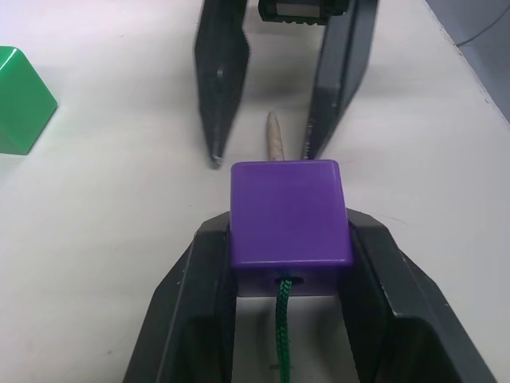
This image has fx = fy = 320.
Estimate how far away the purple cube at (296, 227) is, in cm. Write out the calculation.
Actual size ≈ 2.8 cm
Edges: (230, 229), (348, 227)
Size in pixels = √((348 − 230)² + (229 − 227)²) = 118 px
Distance = focal length × actual size / size in pixels = 320 × 2.8 / 118 = 7.6 cm
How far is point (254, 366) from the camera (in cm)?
8.1
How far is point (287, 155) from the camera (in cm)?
11.7
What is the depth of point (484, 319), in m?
0.086
